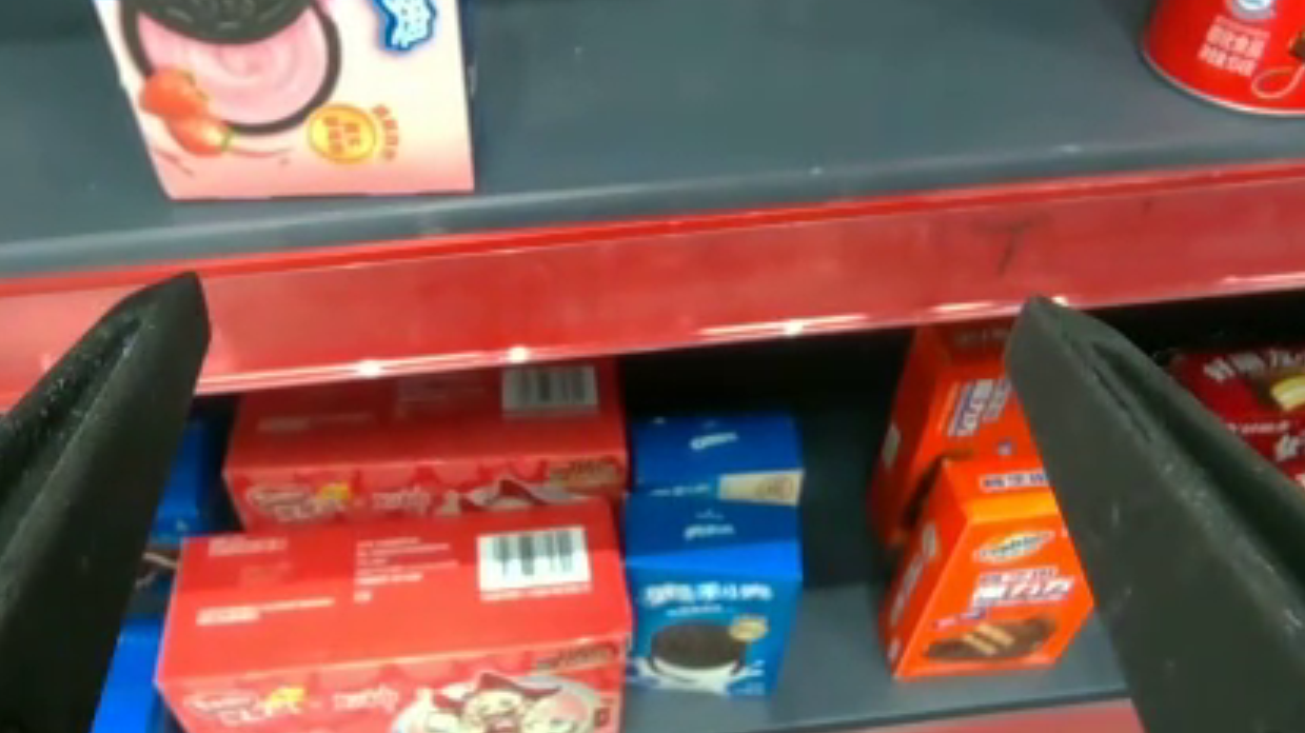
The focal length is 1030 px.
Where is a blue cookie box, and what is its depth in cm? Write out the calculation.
Position in the image: (725, 456)
Edge pixels: (633, 459), (801, 459)
Apparent span = 801 - 633 = 168 px
Actual span: about 9.8 cm
Depth = focal length * actual span / apparent span = 1030 * 9.8 / 168 = 60.1 cm
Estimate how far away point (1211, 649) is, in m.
0.087
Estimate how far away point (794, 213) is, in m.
0.313
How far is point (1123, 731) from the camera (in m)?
0.648
